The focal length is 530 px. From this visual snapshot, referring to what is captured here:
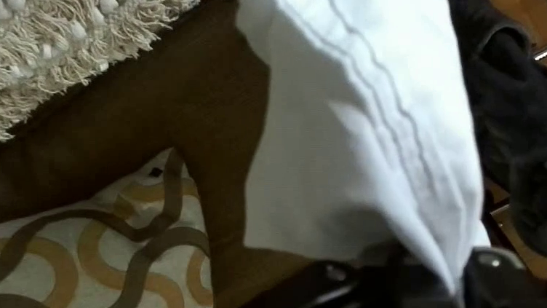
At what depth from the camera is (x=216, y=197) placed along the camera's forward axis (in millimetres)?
680

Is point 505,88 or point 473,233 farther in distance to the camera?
point 505,88

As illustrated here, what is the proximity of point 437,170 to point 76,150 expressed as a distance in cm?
60.4

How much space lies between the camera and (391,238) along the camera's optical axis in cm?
13.0

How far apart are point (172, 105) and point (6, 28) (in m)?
0.18

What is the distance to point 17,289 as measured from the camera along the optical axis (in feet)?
1.81

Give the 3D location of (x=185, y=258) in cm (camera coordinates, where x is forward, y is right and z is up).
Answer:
(62.6, -10.2, -12.2)

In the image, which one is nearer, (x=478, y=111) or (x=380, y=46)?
(x=380, y=46)

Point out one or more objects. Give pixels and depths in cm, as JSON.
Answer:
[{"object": "cloth", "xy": [361, 92], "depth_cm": 12.0}]

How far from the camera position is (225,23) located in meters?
0.60

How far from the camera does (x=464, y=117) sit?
0.13 m

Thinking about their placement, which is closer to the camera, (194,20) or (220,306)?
(194,20)

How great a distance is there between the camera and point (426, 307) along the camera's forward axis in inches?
3.85

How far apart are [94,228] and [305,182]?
1.690 feet

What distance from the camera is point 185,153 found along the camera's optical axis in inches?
26.18

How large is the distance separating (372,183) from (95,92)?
0.56 meters

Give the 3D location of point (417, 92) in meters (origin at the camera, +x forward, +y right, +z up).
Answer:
(0.125, 0.034, 0.014)

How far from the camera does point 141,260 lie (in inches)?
23.76
